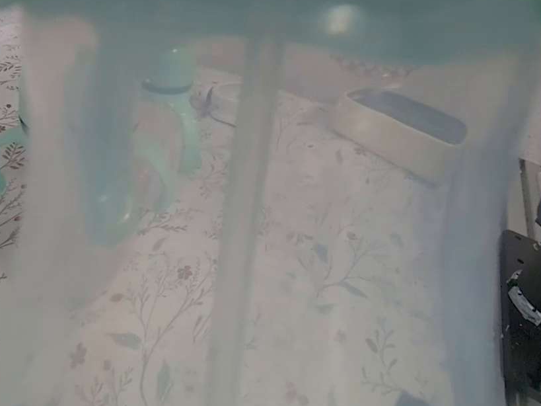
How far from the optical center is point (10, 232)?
1.208ft

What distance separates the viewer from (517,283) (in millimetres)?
439

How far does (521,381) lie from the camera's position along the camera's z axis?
377mm

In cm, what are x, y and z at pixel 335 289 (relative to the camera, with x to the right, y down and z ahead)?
(4.5, 5.9, 34.7)

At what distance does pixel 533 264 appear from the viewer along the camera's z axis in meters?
0.428

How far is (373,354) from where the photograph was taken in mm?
324

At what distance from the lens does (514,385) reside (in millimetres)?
381

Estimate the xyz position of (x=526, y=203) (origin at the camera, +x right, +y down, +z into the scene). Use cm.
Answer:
(31.5, -0.2, 59.3)

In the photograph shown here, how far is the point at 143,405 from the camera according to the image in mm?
265

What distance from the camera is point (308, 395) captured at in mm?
298

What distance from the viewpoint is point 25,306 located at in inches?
11.69

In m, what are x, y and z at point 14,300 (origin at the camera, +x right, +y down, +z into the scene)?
(-0.185, 0.065, 0.307)

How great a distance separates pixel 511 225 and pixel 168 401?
443mm
